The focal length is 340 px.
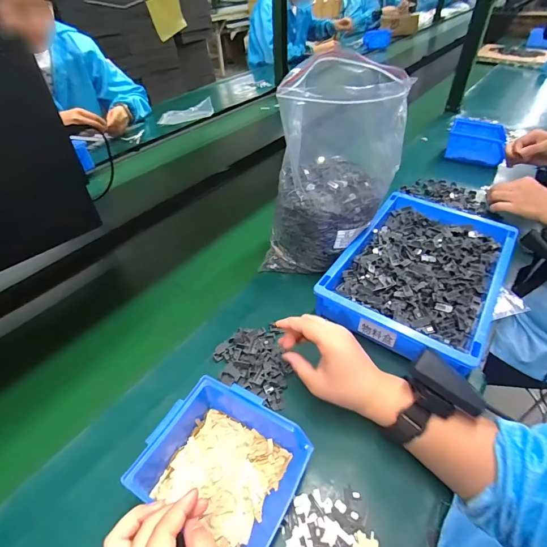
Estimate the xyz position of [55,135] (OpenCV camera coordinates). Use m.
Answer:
(-0.362, -0.229, 0.565)

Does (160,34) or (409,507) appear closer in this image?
(409,507)

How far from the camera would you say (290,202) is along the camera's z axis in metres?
0.503

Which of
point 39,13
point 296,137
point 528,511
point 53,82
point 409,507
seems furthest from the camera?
point 53,82

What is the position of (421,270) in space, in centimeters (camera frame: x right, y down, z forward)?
(22.5, -0.4, 51.7)

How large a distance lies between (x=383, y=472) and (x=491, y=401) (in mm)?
1123

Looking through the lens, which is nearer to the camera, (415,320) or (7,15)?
(415,320)

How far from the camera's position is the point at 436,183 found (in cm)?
80.6

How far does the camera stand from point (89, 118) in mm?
998

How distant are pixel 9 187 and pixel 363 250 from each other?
1.886ft

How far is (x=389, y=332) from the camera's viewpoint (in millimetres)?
442

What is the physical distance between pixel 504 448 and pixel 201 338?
35.6 cm

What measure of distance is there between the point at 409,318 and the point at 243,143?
0.699m

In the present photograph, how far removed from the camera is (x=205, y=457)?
35.3cm

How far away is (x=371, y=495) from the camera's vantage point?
0.343 meters

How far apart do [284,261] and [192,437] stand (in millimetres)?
303

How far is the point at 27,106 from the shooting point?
1.726 ft

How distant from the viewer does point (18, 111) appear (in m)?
0.519

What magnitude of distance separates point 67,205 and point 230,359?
0.418 m

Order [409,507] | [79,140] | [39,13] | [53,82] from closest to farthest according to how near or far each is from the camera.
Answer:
[409,507] → [79,140] → [39,13] → [53,82]

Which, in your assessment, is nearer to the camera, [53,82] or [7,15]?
[7,15]

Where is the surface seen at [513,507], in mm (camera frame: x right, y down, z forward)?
(196, 191, 277)

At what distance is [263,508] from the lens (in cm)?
32.4
